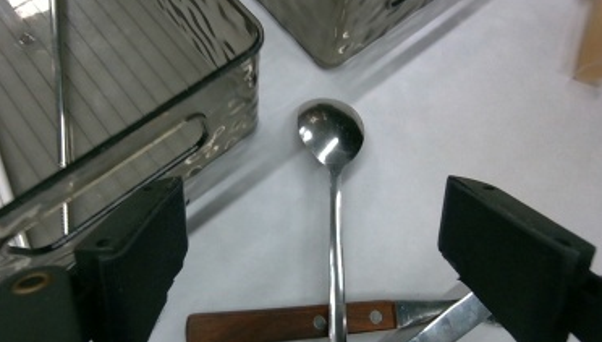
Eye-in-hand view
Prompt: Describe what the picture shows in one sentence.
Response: A metal spoon lies across a wooden-handled utensil on a white surface between two black gripper fingers, with see-through grey plastic bins nearby.

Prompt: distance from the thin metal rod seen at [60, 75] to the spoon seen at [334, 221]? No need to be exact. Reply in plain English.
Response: roughly 0.18 metres

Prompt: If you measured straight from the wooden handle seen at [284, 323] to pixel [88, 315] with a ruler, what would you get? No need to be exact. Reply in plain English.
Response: The distance is about 0.11 metres.

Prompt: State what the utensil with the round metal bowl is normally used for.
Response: It is normally used for stirring, scooping or eating food.

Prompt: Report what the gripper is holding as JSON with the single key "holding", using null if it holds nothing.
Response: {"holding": null}

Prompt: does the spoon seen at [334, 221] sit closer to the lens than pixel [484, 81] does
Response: Yes

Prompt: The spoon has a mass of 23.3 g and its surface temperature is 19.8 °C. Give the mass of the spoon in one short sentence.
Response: The spoon has a mass of 23.3 g.

